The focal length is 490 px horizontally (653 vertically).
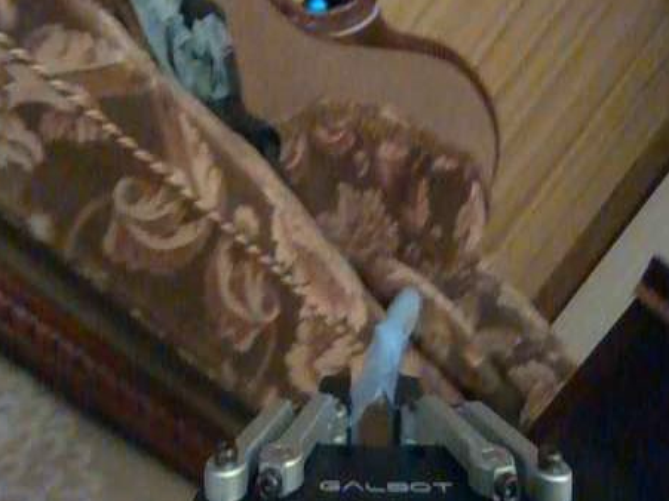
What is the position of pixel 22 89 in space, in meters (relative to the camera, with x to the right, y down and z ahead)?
(-0.397, -0.155, 0.617)

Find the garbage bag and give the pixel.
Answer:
(387,346)

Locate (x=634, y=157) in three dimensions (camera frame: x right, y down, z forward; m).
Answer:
(1.882, -0.438, 2.948)

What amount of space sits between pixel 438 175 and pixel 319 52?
0.510 metres

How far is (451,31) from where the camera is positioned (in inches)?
94.87

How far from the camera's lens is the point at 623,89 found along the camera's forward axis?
109.39 inches

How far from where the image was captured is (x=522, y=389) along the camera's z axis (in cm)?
125.4

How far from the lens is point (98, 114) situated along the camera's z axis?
2.153 ft

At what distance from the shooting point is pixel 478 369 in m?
1.214

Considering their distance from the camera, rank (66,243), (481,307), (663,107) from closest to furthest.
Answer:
(66,243) → (481,307) → (663,107)

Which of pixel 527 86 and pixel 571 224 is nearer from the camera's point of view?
pixel 527 86

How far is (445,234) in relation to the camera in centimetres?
165.1

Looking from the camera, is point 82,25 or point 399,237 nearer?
point 82,25

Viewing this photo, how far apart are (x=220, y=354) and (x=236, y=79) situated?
0.805 meters

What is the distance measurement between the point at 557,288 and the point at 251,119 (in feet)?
8.242

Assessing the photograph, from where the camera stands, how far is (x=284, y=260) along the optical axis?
2.657ft

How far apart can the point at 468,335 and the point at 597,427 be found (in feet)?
2.149

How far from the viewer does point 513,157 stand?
2.764 meters
